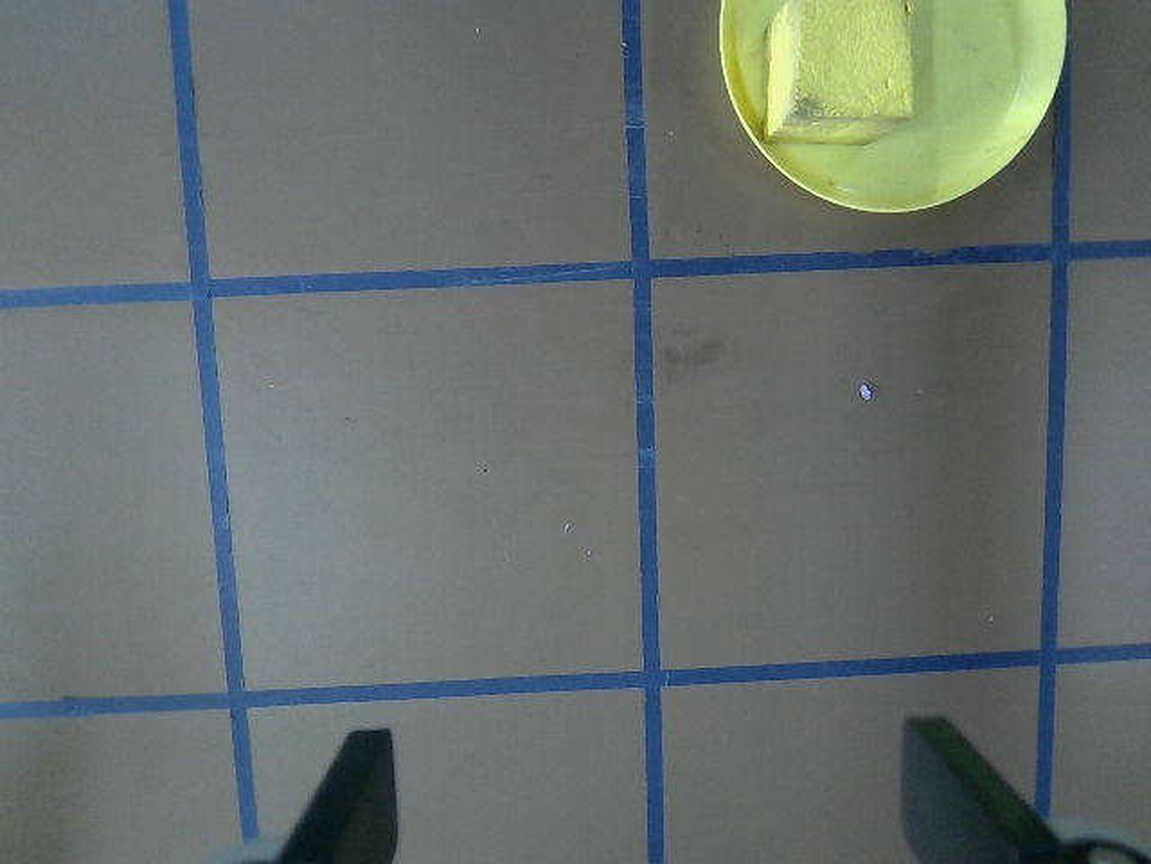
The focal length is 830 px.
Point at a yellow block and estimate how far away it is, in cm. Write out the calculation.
Location: (835, 63)
Edges: (767, 72), (912, 72)
Span in pixels = 912 - 767 = 145 px
Physical span ≈ 7.1 cm
Distance = focal length · physical span / span in pixels = 830 · 7.1 / 145 = 40.6 cm
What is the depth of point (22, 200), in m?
0.45
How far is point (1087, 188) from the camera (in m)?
0.47
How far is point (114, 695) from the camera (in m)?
0.49
